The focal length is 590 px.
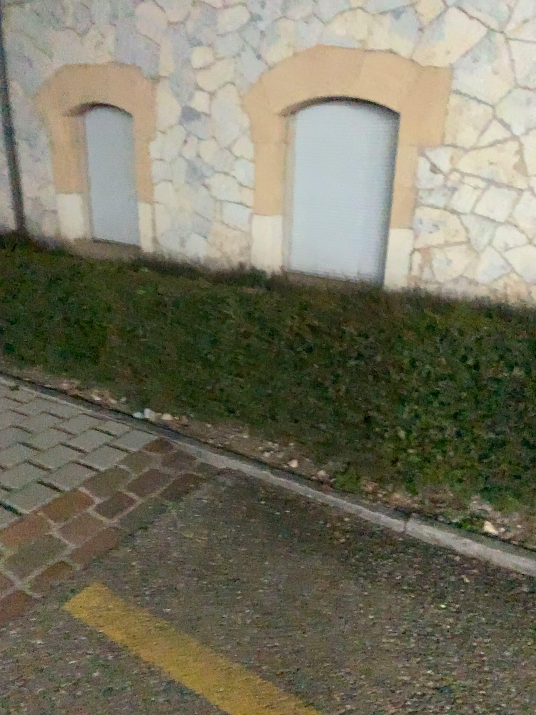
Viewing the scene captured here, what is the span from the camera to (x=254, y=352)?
2.68 meters

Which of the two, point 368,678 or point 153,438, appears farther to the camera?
point 153,438

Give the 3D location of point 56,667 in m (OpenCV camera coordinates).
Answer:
(-0.63, 0.95, 1.76)

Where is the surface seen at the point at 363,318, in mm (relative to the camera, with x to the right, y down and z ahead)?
(381, -124, 2344)

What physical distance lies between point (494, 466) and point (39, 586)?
1.68 meters

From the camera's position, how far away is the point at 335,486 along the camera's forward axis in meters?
2.62

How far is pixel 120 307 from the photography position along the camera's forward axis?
3.18 meters

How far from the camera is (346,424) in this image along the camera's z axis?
2525 millimetres

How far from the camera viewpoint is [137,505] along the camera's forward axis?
2.53 metres

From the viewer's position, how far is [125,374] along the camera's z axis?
10.8 ft

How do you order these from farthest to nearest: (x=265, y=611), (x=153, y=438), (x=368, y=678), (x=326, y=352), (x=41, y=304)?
1. (x=41, y=304)
2. (x=153, y=438)
3. (x=326, y=352)
4. (x=265, y=611)
5. (x=368, y=678)

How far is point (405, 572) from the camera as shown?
212 cm

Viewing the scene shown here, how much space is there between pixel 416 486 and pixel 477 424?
40cm

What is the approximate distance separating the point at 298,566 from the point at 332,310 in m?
1.03

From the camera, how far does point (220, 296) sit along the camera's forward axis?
2.82 metres

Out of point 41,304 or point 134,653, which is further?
point 41,304

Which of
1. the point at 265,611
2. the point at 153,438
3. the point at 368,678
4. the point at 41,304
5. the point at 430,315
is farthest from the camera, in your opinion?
the point at 41,304

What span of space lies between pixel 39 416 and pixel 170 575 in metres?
1.51

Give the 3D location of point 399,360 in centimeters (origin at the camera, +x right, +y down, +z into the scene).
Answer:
(51, 4, 227)

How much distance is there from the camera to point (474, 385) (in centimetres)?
213

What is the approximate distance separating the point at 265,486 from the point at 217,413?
478mm

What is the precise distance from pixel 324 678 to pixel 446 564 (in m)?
0.68

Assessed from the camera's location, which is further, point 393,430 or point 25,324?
point 25,324
